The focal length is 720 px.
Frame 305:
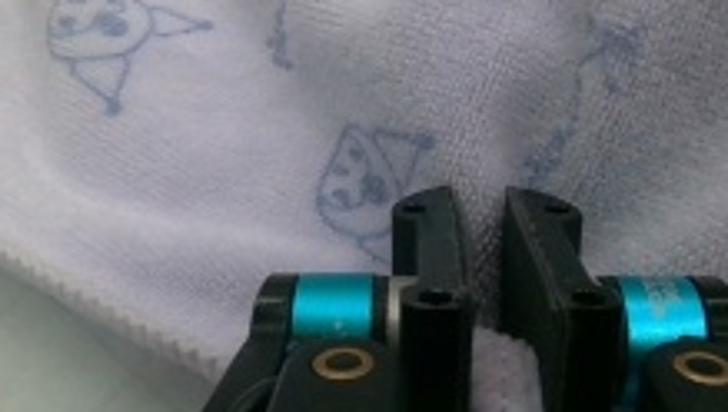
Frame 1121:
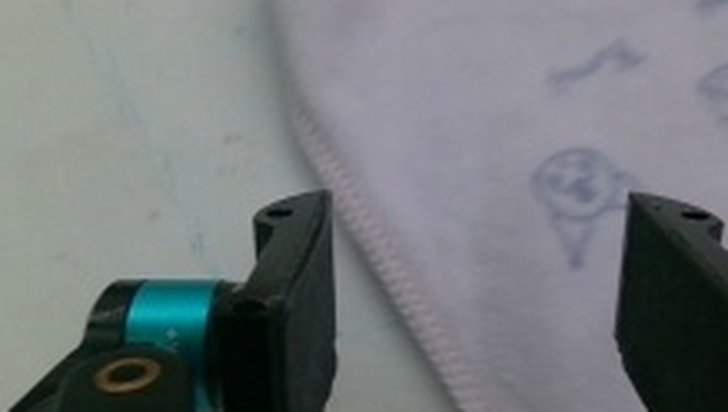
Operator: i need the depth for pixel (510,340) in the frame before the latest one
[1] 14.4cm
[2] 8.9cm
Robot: [2]
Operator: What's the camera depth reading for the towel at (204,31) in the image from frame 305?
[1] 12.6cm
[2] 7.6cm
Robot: [1]
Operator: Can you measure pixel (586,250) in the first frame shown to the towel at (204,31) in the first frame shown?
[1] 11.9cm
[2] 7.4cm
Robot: [2]
